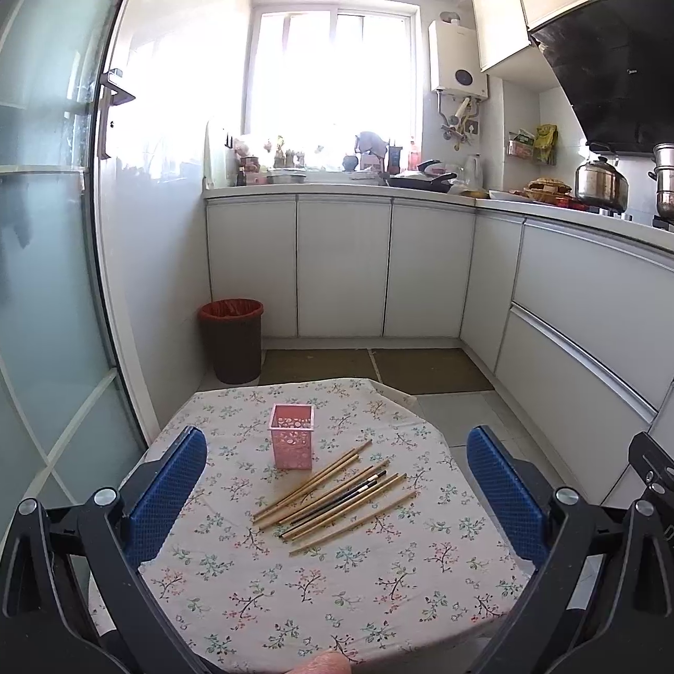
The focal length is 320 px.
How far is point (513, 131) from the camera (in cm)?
131.8
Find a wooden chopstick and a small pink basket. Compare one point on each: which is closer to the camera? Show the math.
Wooden chopstick: pixel (354, 525), depth: about 44.7 cm
Small pink basket: pixel (293, 433), depth: about 52.3 cm
Comparison: 44.7 < 52.3
Answer: wooden chopstick
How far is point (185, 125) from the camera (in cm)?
87.5
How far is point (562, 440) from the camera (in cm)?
77.2
